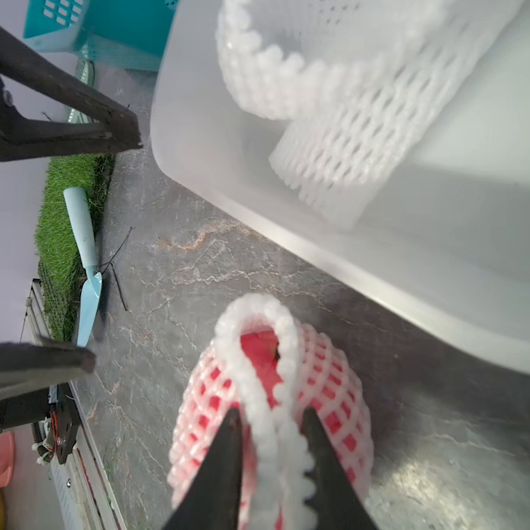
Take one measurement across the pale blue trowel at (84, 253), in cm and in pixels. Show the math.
Real span: about 17.7 cm
Opposite edges: (78, 186), (91, 331)
Span in the image = sqrt((91 - 78)^2 + (331 - 186)^2) = 146 px
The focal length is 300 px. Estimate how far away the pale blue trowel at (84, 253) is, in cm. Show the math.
Depth = focal length * real span / span in the image = 300 * 17.7 / 146 = 36.4 cm
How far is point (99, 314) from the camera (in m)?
0.382
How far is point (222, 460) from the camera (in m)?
0.072
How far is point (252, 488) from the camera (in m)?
0.074
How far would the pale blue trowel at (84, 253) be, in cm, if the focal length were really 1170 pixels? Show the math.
Depth = focal length * real span / span in the image = 1170 * 17.7 / 146 = 141.8 cm
